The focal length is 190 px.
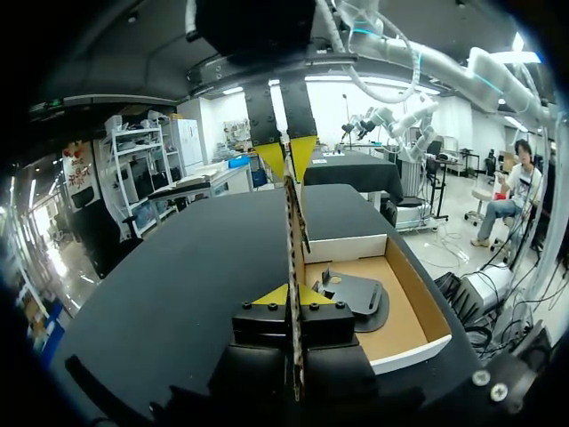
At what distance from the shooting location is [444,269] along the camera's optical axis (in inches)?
43.16

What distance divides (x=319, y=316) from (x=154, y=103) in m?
4.47

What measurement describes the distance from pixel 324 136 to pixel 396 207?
3279mm

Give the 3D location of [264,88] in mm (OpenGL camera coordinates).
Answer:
(-23, 108, -125)

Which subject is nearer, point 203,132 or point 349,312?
point 349,312

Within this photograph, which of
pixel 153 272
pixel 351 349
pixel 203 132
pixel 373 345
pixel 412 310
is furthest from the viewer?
pixel 203 132

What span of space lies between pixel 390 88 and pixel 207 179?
4.86 meters

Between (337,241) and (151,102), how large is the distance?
4331 millimetres

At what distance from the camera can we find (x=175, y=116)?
108.63 inches

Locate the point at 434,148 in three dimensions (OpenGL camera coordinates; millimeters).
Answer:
(2683, 1363, -2612)

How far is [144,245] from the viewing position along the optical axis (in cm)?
42.8

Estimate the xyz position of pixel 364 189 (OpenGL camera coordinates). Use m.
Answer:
(0.475, 0.206, -1.178)

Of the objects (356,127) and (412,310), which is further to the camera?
(356,127)

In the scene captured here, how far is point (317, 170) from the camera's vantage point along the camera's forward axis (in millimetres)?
1155

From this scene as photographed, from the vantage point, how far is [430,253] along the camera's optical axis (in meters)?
1.30

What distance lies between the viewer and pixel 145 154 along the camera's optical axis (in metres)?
2.31

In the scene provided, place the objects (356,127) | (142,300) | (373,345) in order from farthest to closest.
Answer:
(356,127) > (142,300) > (373,345)

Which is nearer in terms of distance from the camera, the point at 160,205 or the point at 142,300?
the point at 142,300

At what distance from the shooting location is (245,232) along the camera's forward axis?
439 millimetres

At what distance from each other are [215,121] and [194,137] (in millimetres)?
1019

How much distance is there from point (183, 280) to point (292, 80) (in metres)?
0.34

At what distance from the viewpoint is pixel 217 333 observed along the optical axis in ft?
0.63

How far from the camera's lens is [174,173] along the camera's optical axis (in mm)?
3053
